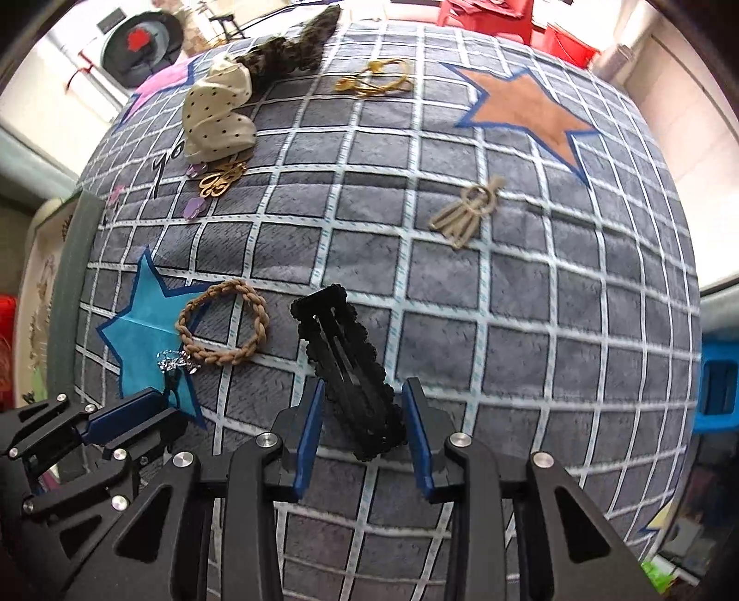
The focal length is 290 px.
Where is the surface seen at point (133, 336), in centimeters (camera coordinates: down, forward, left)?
(1.5, 15.4, 16.4)

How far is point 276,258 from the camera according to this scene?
0.150 meters

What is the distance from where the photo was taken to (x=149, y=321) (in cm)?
15.4

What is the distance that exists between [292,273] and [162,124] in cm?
26.8

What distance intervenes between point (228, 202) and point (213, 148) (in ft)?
0.156

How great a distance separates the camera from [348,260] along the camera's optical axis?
146 mm

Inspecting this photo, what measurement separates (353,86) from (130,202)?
218 mm

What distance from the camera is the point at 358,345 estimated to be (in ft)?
0.417

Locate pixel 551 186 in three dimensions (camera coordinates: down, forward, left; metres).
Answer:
(-0.084, 0.141, -0.124)

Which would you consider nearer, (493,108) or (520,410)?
(520,410)

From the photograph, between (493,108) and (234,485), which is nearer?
(234,485)

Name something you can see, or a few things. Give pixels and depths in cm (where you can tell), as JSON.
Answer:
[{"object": "dotted scrunchie", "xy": [217, 120], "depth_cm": 14.4}, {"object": "tabletop", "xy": [508, 287], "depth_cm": 13.4}, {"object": "beige clip", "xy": [467, 213], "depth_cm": 14.2}, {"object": "braided hair tie", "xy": [222, 324]}]

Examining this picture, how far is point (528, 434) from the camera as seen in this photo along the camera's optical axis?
120 mm

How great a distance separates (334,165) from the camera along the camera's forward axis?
0.157m

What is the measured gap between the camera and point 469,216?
14.1 centimetres

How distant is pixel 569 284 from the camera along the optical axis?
0.426 ft

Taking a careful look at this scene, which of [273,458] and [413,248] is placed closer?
[273,458]

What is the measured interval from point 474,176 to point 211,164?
186mm
